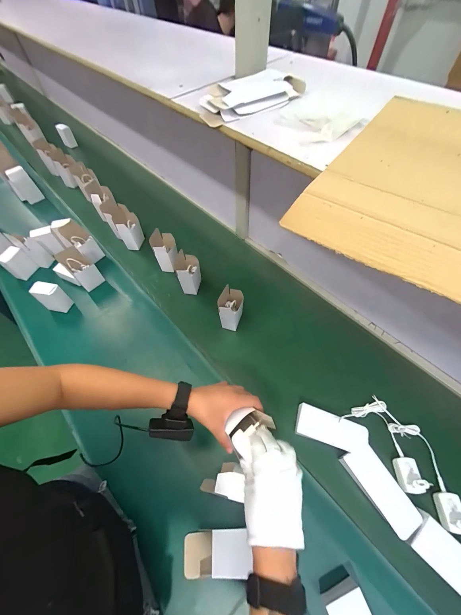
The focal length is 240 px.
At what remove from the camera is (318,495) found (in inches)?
20.30

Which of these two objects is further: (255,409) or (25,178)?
(25,178)

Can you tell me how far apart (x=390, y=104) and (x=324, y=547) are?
83.2cm

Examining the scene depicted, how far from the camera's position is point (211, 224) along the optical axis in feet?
3.174

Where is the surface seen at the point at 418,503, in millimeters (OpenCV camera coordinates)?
(379, 393, 489)

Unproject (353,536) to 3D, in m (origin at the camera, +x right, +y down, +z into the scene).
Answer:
(0.236, 0.438, 0.465)

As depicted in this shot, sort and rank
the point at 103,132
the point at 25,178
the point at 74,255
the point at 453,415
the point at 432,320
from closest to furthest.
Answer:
the point at 453,415 → the point at 432,320 → the point at 74,255 → the point at 25,178 → the point at 103,132

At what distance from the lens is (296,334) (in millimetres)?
785

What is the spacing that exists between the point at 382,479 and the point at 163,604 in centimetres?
45.6

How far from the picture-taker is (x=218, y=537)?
1.435ft

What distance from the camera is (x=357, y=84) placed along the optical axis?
0.498 m

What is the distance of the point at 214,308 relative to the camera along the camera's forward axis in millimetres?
784

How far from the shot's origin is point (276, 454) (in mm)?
335

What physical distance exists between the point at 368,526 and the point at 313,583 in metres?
0.141

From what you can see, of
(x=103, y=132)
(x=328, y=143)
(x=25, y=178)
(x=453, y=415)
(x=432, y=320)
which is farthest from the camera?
(x=103, y=132)

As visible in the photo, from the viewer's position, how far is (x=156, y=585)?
1.438ft

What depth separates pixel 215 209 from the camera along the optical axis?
61.99 inches

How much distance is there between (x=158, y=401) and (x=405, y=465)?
1.726 ft

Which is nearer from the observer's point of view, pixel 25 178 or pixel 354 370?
pixel 354 370

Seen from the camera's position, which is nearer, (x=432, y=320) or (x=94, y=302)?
(x=432, y=320)

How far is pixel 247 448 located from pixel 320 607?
1.028ft

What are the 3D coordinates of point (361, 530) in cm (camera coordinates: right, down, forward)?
(25.2, 42.9, 46.7)

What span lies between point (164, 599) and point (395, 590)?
0.404 metres
